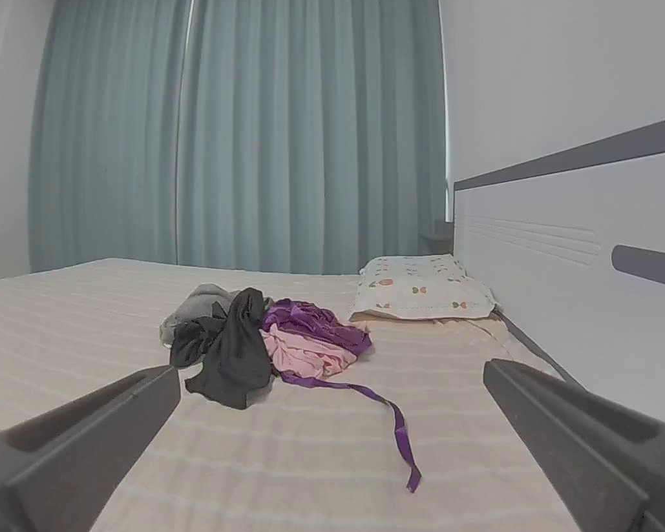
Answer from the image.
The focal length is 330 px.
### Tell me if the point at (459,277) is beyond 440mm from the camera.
yes

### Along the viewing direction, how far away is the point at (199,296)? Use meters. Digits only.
0.861

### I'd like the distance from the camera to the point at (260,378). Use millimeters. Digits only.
630

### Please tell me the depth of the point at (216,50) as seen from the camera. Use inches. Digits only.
71.9

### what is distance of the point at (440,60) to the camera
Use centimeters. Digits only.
168.5

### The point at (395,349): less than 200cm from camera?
yes

